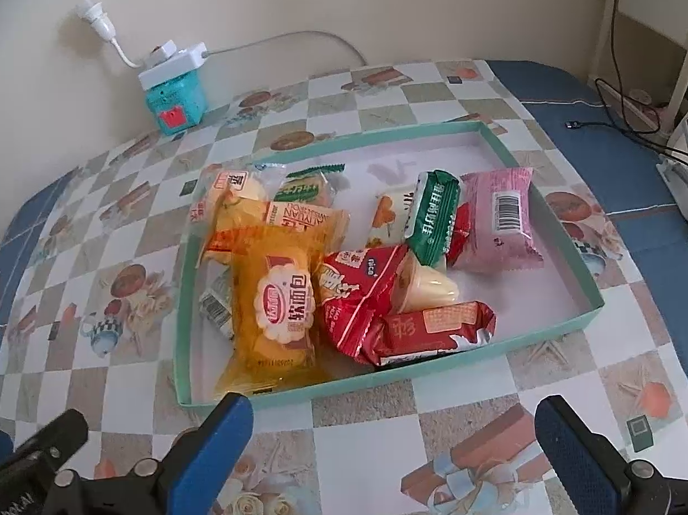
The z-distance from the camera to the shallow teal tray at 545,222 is 25.3 cm.
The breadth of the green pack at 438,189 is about 2.4 cm.
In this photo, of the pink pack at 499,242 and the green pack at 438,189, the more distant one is the pink pack.
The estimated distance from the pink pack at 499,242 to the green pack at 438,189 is 7.0 cm.
